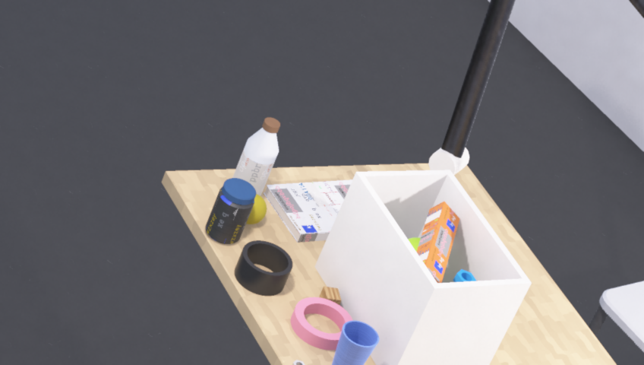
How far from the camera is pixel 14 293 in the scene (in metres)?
4.876

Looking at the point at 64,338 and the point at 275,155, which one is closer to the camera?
the point at 275,155

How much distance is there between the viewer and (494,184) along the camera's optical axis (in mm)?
5950

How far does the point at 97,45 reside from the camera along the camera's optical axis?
582.5 cm

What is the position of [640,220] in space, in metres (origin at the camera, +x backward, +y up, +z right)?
(-6.062, -0.111, 0.920)

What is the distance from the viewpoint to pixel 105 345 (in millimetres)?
4841

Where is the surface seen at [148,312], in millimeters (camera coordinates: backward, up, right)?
(-4987, -310, -412)

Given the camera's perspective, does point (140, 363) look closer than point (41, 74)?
Yes

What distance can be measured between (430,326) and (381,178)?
0.985 feet

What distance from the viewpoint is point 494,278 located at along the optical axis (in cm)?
361.8

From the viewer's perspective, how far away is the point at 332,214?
12.698ft

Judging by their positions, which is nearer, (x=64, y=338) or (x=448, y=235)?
(x=448, y=235)

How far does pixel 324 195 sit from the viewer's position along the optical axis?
3.909m

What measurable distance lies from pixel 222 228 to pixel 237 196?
71mm

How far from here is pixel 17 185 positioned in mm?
5204

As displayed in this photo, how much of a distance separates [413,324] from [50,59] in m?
2.432

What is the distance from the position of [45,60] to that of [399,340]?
239.2 centimetres

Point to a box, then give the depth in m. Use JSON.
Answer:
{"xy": [437, 239], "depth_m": 3.606}
